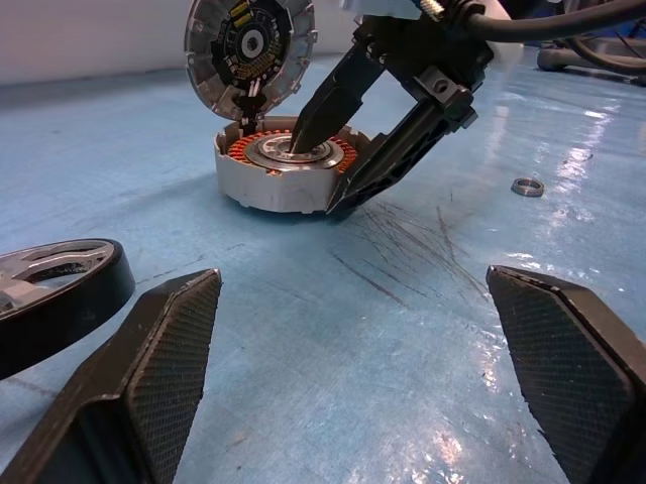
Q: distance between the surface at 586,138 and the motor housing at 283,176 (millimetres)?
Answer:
340 millimetres
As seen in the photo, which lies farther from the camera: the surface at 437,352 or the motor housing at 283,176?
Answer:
The motor housing at 283,176
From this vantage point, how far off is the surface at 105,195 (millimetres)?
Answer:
233 millimetres
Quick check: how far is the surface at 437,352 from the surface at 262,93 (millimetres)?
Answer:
189 millimetres
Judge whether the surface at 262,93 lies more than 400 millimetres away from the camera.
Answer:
No
